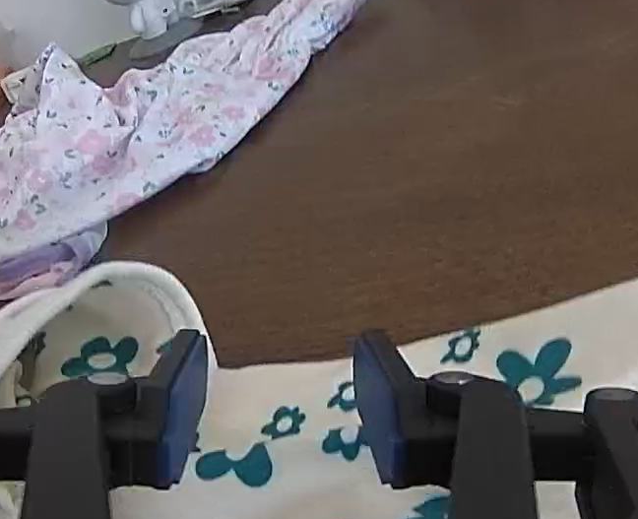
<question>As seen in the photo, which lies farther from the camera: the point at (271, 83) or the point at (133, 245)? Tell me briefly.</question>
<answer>The more distant is the point at (271, 83).</answer>
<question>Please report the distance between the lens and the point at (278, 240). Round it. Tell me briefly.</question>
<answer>34 centimetres from the camera.</answer>
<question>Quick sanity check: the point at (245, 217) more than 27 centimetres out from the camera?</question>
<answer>yes</answer>
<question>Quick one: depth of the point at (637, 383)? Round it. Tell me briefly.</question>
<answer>Approximately 16 centimetres.</answer>
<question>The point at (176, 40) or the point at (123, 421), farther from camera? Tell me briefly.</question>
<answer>The farther one is the point at (176, 40).</answer>
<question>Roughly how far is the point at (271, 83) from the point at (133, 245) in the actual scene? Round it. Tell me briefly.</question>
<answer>Estimated: 15 centimetres.</answer>
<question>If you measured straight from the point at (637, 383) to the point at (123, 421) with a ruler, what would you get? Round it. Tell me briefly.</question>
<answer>It's about 12 centimetres.</answer>
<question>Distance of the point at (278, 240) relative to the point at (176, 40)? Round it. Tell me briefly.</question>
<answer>46 centimetres</answer>
